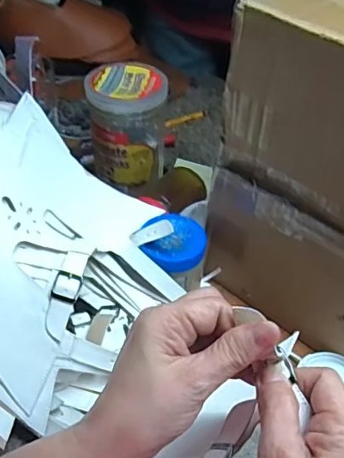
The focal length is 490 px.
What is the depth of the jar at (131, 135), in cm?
61.2
